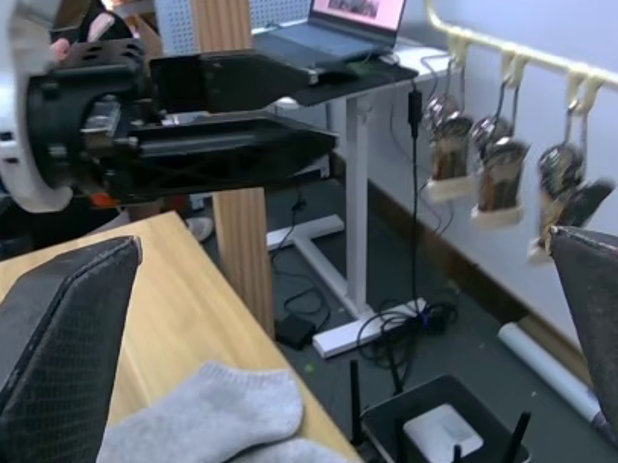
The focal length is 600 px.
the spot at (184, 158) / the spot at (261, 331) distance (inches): 12.4
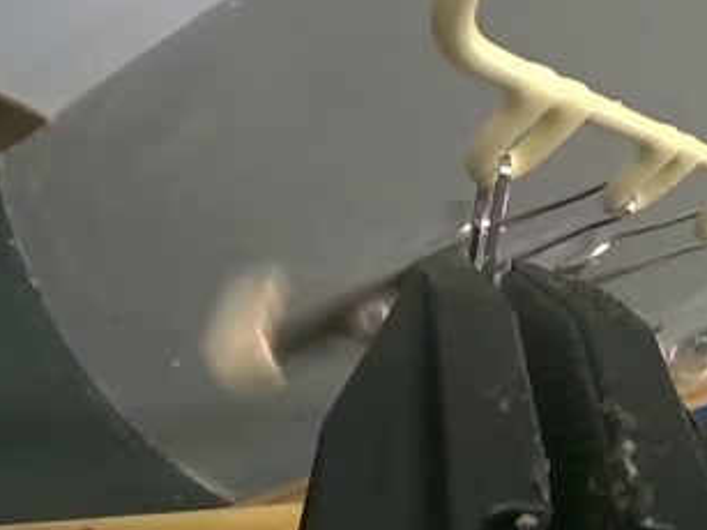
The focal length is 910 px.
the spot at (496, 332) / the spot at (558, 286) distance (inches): 0.6
